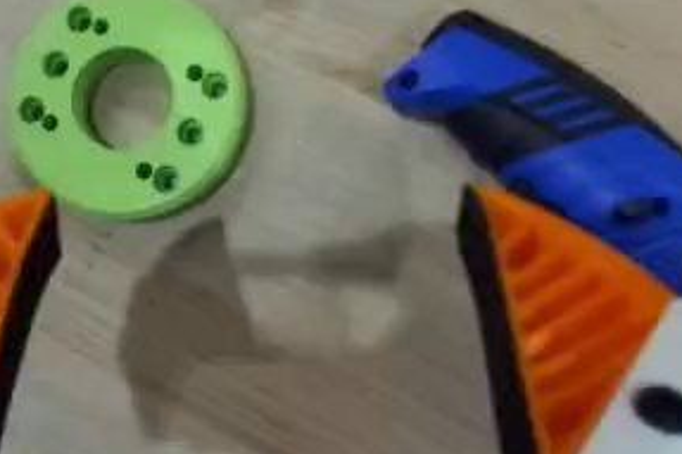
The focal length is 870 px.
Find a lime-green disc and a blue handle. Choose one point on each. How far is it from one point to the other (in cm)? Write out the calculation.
Lime-green disc: at (122, 22), depth ≈ 32.1 cm
Blue handle: at (545, 127), depth ≈ 28.3 cm
Gap across the image ≈ 14.8 cm
Depth gap = 32.1 - 28.3 = 3.8 cm
Straight-line distance = sqrt(gap across the image^2 + depth gap^2) = sqrt(14.8^2 + 3.8^2) = 15.3 cm
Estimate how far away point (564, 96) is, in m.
0.28
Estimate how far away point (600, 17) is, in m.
0.32
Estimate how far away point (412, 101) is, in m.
0.30
